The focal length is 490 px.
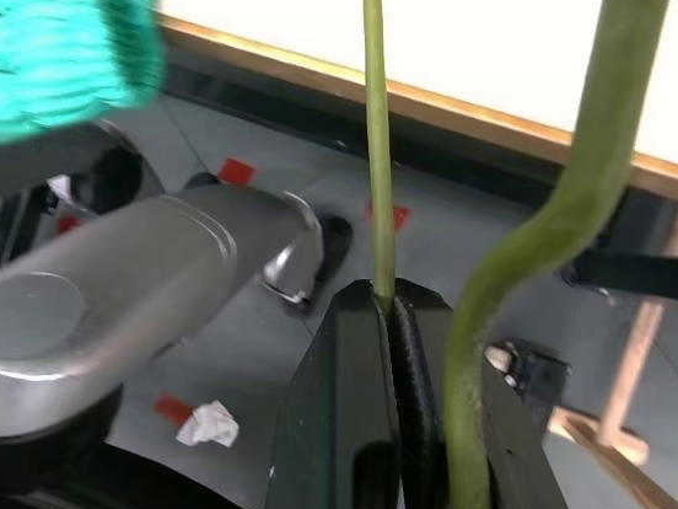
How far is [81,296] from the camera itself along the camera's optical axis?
0.242 m

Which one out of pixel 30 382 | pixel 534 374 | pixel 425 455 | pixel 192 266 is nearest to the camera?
pixel 425 455

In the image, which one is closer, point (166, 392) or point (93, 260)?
point (93, 260)

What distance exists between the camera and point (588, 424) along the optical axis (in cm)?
69.7

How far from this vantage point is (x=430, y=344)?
72 mm

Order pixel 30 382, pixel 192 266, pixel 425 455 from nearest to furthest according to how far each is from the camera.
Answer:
1. pixel 425 455
2. pixel 30 382
3. pixel 192 266

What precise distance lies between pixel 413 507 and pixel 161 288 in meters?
0.241

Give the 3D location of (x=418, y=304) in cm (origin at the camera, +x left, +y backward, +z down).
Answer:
(-1.3, -8.0, 0.8)

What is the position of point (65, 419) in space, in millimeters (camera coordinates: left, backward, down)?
(137, -238, 83)

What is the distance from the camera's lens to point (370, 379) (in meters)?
0.065

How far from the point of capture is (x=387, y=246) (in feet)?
0.297

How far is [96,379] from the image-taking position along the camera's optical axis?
241 mm

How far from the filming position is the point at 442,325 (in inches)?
2.95

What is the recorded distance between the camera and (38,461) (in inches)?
9.57

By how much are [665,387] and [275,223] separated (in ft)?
2.156

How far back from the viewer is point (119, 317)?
0.254 meters

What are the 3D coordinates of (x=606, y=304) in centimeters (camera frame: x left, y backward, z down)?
(-39.8, -72.3, 7.4)

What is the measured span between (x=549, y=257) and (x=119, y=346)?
9.78 inches

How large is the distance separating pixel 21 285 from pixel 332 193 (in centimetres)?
55.8

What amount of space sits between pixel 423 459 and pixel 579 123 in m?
0.044

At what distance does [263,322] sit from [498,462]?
0.781 meters

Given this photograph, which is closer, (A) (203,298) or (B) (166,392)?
(A) (203,298)
